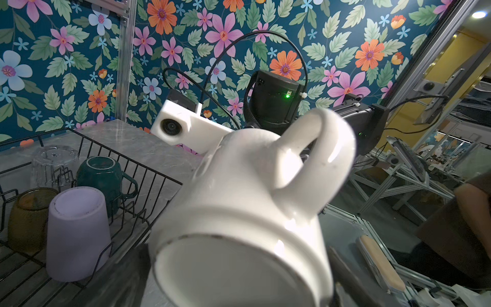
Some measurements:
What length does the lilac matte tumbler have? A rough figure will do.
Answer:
It's 0.15 m long.
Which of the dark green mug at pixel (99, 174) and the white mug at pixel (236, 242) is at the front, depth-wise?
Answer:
That's the white mug.
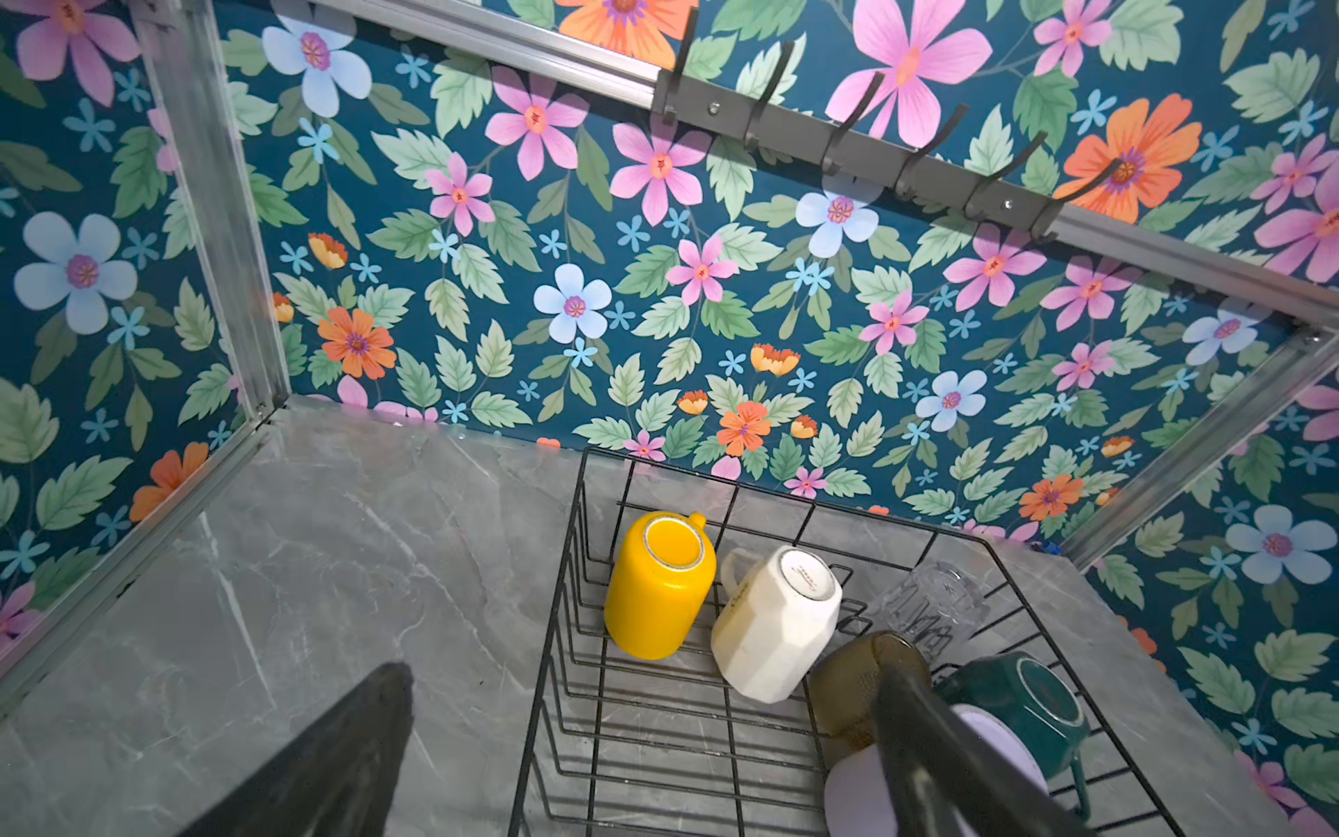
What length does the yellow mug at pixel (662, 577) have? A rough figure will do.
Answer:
It's 0.12 m long.
